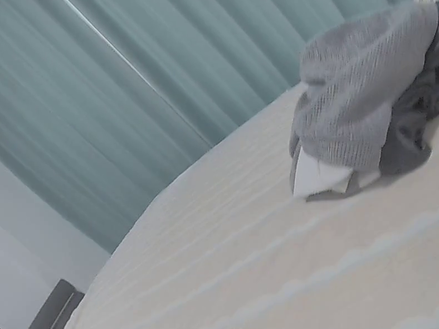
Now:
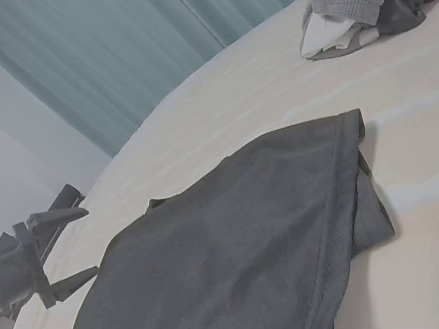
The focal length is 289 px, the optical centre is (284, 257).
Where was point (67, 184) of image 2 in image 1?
[62, 279]
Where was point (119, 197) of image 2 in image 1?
[110, 328]
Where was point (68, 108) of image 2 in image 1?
[60, 202]
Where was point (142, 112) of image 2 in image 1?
[133, 207]
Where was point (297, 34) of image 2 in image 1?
[285, 155]
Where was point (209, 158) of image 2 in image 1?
[203, 324]
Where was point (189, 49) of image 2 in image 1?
[174, 145]
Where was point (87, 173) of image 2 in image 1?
[81, 267]
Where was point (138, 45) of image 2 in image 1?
[126, 143]
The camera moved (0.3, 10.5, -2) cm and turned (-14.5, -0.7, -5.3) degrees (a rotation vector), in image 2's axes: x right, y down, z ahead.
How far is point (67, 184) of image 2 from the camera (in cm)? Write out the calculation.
In image 1: (62, 279)
Lens distortion: too large to triangulate
Estimated depth ≈ 205.2 cm
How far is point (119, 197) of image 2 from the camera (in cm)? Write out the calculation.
In image 1: (110, 328)
Lens distortion: too large to triangulate
Estimated depth ≈ 57.4 cm
